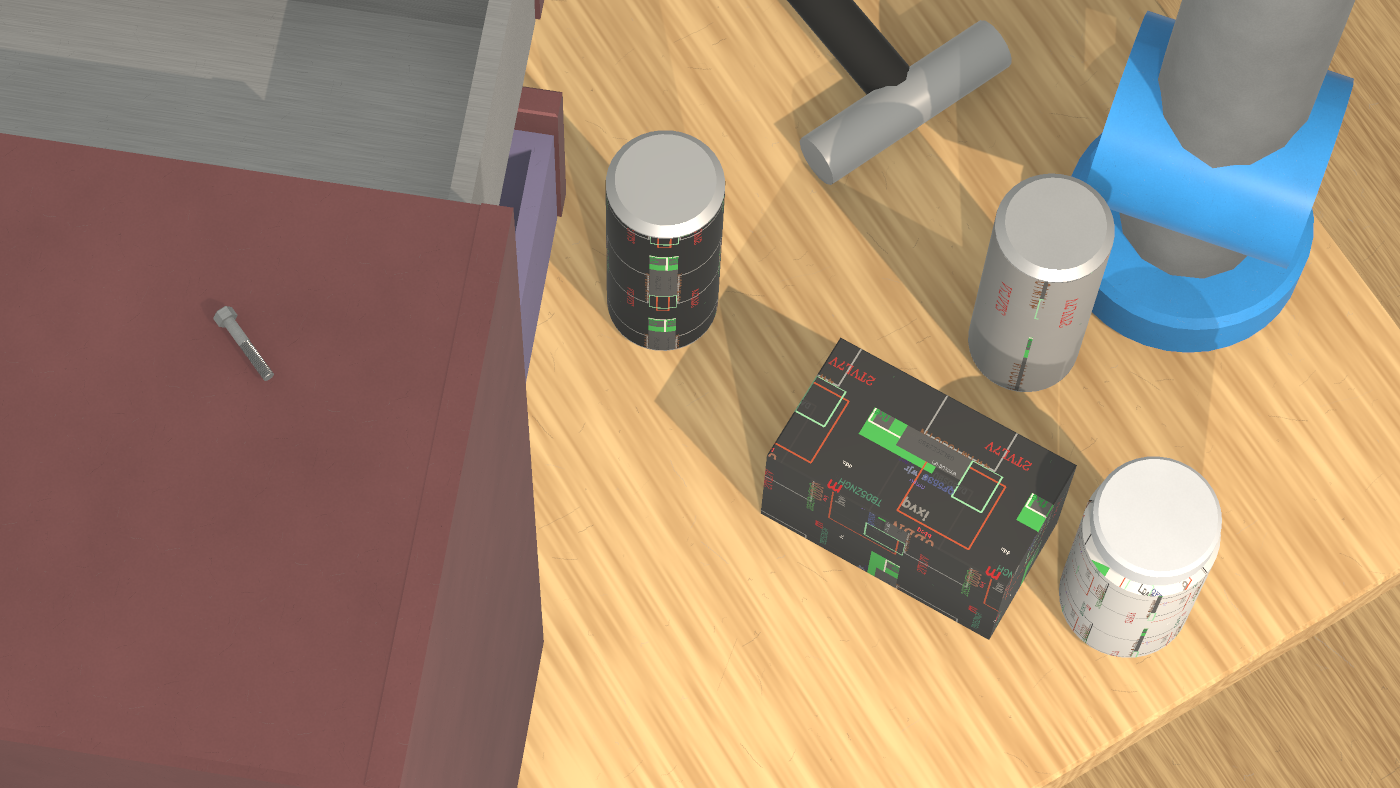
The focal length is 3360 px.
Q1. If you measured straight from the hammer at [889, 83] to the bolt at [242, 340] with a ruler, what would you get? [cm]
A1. 60

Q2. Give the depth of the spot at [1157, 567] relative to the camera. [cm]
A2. 144

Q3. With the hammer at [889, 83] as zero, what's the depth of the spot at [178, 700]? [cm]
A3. -58

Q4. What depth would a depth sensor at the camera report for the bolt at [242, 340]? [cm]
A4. 109

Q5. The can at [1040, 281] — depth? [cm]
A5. 148

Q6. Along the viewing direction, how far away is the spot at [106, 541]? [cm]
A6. 107

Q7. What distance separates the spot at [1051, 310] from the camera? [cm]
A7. 150

